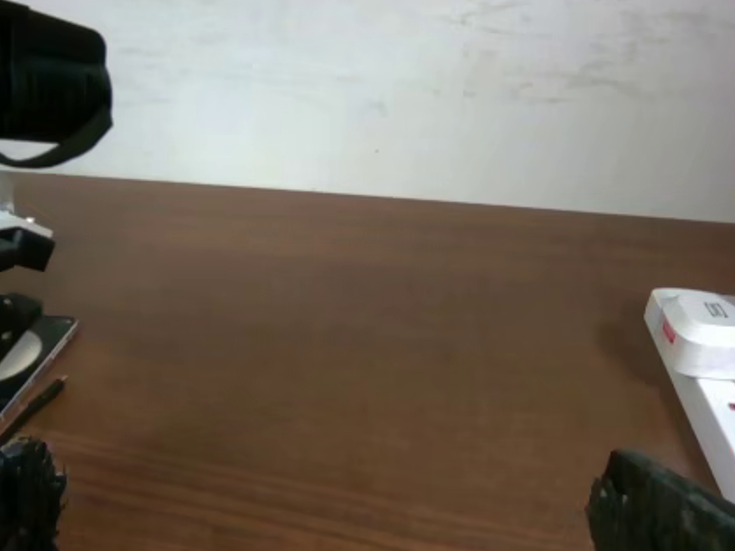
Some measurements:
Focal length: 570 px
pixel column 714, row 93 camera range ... 21 inches
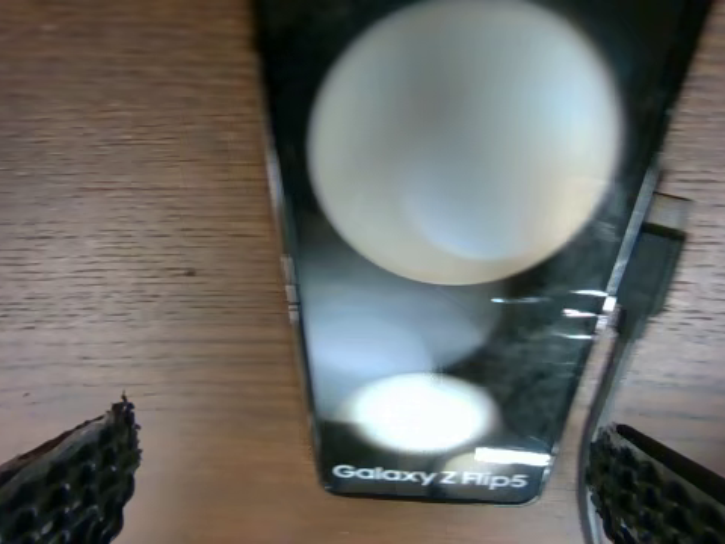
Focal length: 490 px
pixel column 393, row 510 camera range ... 7 inches
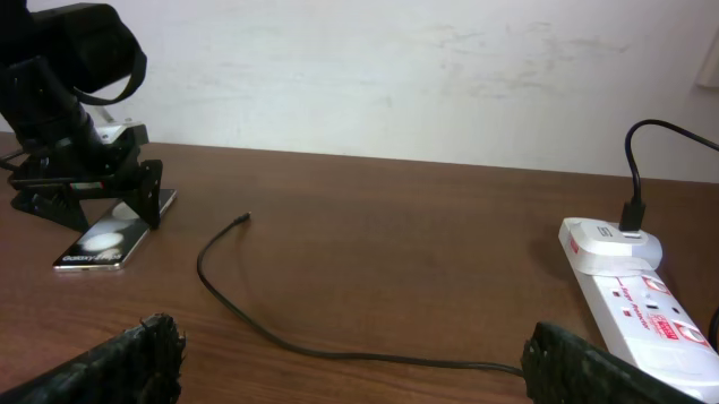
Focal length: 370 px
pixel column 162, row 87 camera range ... 26 inches
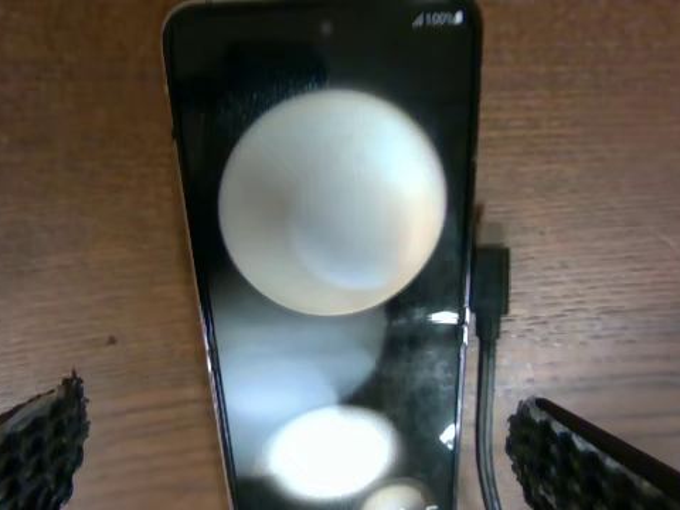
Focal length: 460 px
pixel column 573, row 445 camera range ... 3 inches
